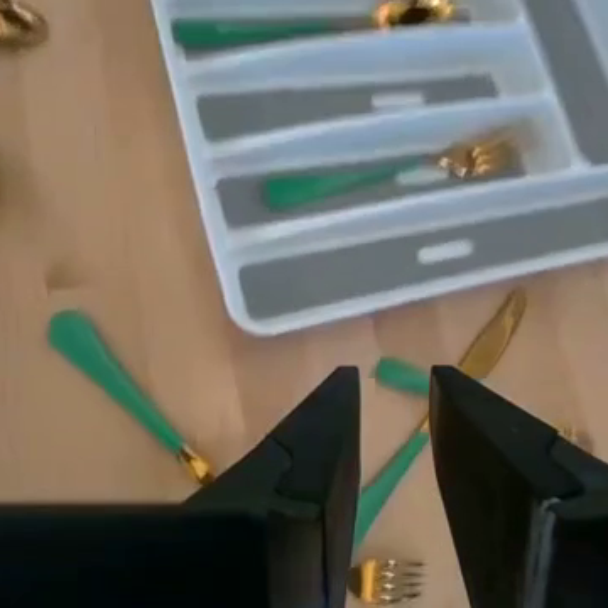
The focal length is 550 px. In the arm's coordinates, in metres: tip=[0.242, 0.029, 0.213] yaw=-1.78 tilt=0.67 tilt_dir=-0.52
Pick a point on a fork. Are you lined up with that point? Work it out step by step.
Fork: pixel (382, 174)
Spot straight below the gripper: (272, 436)
Offset right in the image ≈ 0.069 m
Offset up in the image ≈ 0.176 m
Image right, in the arm's axes = (cos(yaw), sin(yaw)) = (cos(-1.78), sin(-1.78)) = (-0.208, -0.978)
Image up, in the arm's axes = (-sin(yaw), cos(yaw)) = (0.978, -0.208)
Move = offset right × image right + offset up × image up = 0.069 × (-0.208, -0.978) + 0.176 × (0.978, -0.208) = (0.158, -0.104) m
Goal = tip + move = (0.242, 0.029) + (0.158, -0.104) = (0.400, -0.075) m
Distance to move = √(0.158² + (-0.104)²) = 0.189 m
Lined up (within 0.02 m)? 0.189 ≥ 0.02, so no
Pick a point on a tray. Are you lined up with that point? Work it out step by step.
Tray: pixel (450, 250)
Spot straight below the gripper: (272, 436)
Offset right in the image ≈ 0.118 m
Offset up in the image ≈ 0.126 m
Image right, in the arm's axes = (cos(yaw), sin(yaw)) = (cos(-1.78), sin(-1.78)) = (-0.208, -0.978)
Image up, in the arm's axes = (-sin(yaw), cos(yaw)) = (0.978, -0.208)
Move = offset right × image right + offset up × image up = 0.118 × (-0.208, -0.978) + 0.126 × (0.978, -0.208) = (0.099, -0.142) m
Goal = tip + move = (0.242, 0.029) + (0.099, -0.142) = (0.341, -0.113) m
Distance to move = √(0.099² + (-0.142)²) = 0.173 m
Lined up (within 0.02 m)? 0.173 ≥ 0.02, so no
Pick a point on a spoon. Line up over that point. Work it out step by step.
Spoon: pixel (298, 26)
Spot straight below the gripper: (272, 436)
Offset right in the image ≈ 0.006 m
Offset up in the image ≈ 0.283 m
Image right, in the arm's axes = (cos(yaw), sin(yaw)) = (cos(-1.78), sin(-1.78)) = (-0.208, -0.978)
Image up, in the arm's axes = (-sin(yaw), cos(yaw)) = (0.978, -0.208)
Move = offset right × image right + offset up × image up = 0.006 × (-0.208, -0.978) + 0.283 × (0.978, -0.208) = (0.276, -0.065) m
Goal = tip + move = (0.242, 0.029) + (0.276, -0.065) = (0.518, -0.036) m
Distance to move = √(0.276² + (-0.065)²) = 0.284 m
Lined up to begin with (within 0.02 m)? 0.284 ≥ 0.02, so no
